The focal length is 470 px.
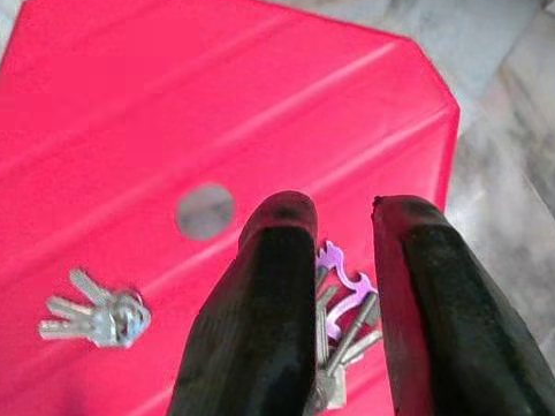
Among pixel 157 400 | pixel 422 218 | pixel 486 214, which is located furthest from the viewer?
pixel 486 214

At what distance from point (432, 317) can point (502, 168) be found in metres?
0.752

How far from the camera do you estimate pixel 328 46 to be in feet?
0.913

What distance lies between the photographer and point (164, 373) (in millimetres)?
246

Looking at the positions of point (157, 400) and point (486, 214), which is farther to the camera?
point (486, 214)

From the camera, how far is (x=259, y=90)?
0.885 feet

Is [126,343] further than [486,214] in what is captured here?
No

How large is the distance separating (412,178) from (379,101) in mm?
49

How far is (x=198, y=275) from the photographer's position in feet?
0.829

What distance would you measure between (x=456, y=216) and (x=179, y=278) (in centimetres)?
56.8

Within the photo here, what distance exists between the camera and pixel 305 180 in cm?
26.3

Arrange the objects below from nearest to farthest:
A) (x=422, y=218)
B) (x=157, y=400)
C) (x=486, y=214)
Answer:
(x=422, y=218), (x=157, y=400), (x=486, y=214)

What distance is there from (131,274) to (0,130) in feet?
0.353

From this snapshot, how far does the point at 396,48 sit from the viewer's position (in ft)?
0.923

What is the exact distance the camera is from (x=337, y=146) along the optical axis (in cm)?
26.6

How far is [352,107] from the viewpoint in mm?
270

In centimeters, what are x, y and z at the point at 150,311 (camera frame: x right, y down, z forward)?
(-6.6, 5.3, 25.1)

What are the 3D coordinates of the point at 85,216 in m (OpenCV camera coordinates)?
(-0.102, 0.004, 0.258)

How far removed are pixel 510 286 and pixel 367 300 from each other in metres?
0.559

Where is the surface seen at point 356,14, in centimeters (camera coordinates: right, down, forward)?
(13.1, -32.2, 75.0)

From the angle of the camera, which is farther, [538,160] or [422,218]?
[538,160]

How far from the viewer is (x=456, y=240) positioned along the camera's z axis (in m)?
0.071

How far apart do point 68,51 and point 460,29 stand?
2.246 ft
